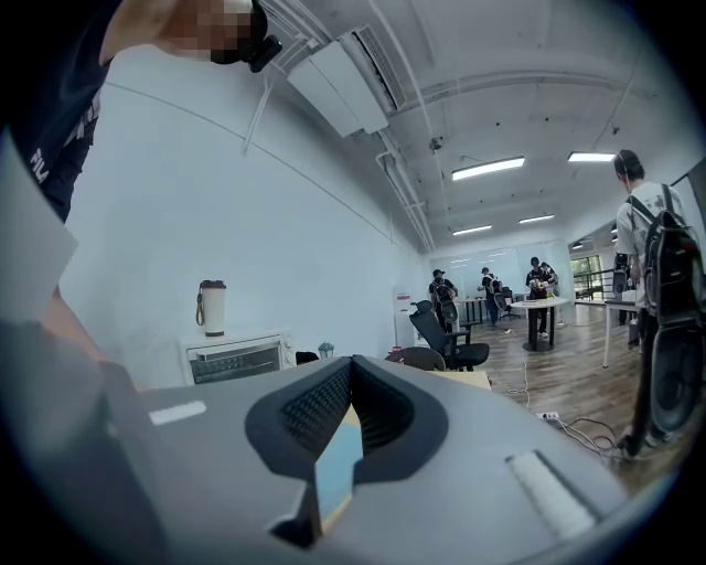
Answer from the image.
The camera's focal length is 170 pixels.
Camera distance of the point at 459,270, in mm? I'd say 3999 millimetres.
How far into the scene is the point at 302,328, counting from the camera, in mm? 1110 millimetres or so.
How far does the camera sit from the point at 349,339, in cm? Around 150.5 centimetres.
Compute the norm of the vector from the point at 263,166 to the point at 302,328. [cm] Around 119.2 centimetres.
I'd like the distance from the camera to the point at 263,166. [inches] Roughly 38.0 inches from the viewpoint.
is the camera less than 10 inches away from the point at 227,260 no
